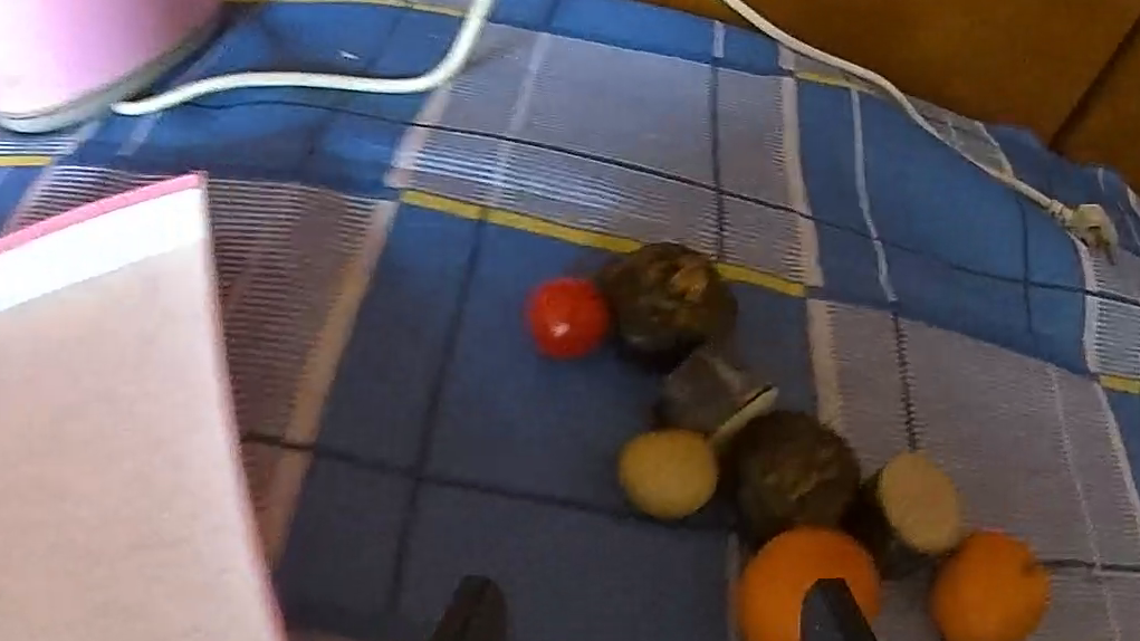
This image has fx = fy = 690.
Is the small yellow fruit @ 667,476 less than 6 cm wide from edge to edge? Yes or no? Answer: Yes.
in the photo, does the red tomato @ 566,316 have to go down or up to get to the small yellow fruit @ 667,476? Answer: Down.
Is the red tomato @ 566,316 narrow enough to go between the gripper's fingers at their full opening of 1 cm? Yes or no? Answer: No.
